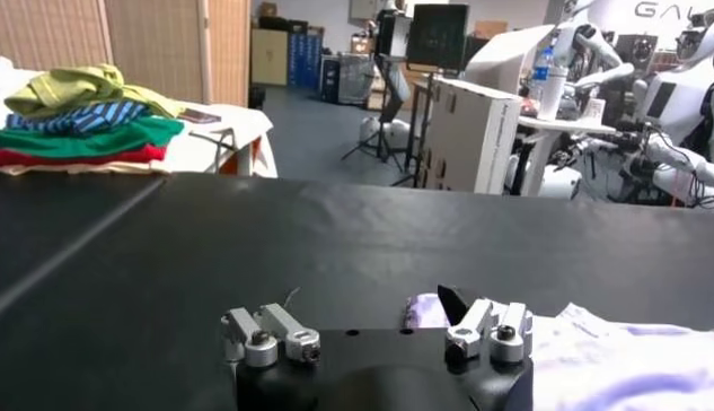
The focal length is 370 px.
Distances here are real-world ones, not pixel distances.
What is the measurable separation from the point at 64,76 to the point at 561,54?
278.9 centimetres

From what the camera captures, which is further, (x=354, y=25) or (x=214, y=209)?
(x=354, y=25)

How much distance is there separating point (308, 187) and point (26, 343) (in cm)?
37.5

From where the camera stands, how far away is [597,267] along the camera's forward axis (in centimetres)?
43.7

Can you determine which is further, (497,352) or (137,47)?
(137,47)

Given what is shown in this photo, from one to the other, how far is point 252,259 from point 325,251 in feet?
0.26

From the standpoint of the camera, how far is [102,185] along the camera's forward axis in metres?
0.52

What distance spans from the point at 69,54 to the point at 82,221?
188.8 centimetres

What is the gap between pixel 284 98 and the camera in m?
5.99

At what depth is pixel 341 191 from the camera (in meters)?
0.57

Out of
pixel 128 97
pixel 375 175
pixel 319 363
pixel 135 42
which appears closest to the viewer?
pixel 319 363

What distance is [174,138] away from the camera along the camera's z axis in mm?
741

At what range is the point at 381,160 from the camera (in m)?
3.44

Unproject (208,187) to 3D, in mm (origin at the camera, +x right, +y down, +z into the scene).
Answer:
(-220, -26, 546)

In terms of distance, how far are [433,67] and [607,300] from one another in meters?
1.97

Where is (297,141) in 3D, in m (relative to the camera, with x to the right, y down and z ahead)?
(-0.609, -0.648, 3.781)

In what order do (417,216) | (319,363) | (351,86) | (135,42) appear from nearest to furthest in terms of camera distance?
(319,363), (417,216), (135,42), (351,86)

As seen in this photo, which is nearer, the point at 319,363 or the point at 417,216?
the point at 319,363

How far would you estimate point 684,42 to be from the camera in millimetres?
1610

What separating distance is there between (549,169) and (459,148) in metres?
1.58

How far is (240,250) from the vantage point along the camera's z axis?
0.40 meters

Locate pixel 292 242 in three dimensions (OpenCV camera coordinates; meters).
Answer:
(-0.074, 0.042, 0.426)

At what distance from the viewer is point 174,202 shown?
49.4 centimetres
